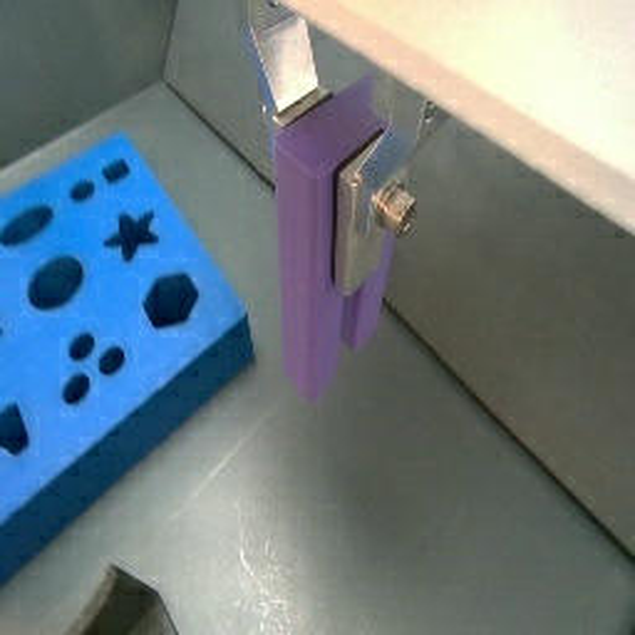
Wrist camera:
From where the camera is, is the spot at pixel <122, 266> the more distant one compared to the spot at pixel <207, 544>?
yes
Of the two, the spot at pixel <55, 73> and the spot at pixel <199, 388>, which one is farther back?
the spot at pixel <55, 73>
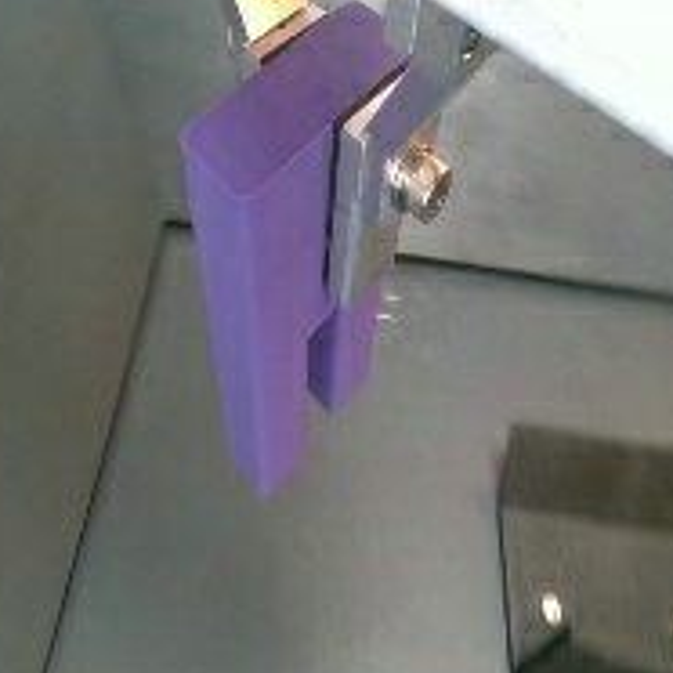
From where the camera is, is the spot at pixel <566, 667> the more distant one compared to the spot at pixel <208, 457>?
no
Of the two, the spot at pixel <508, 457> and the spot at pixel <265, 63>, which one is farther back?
the spot at pixel <508, 457>
